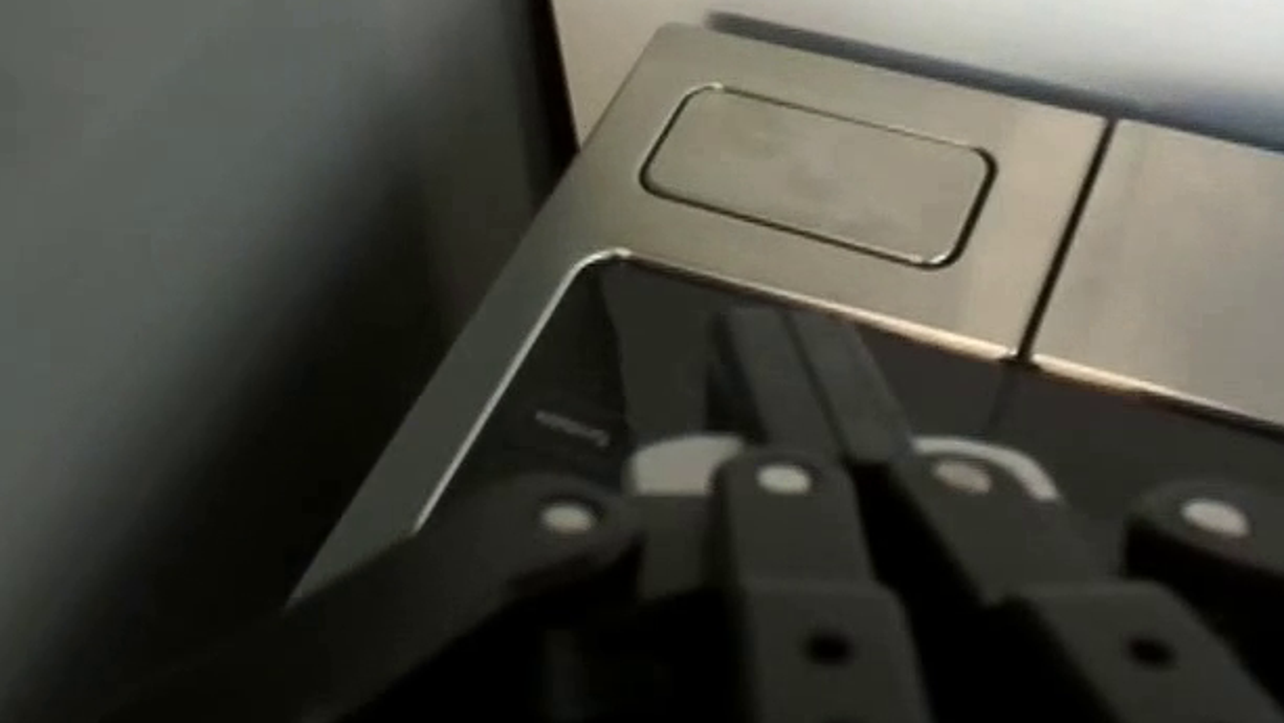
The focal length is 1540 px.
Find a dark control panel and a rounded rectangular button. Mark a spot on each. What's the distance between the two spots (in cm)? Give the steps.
Dark control panel: pixel (660, 342), depth ≈ 28.6 cm
Rounded rectangular button: pixel (820, 174), depth ≈ 30.5 cm
Offset in the image plane ≈ 4.6 cm
Depth offset = 30.5 - 28.6 = 1.9 cm
Total distance = √(offset in the image plane² + depth offset²) = √(4.6² + 1.9²) = 5.0 cm
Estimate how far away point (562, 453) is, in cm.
27.5
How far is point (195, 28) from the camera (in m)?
0.298
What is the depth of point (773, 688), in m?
0.093
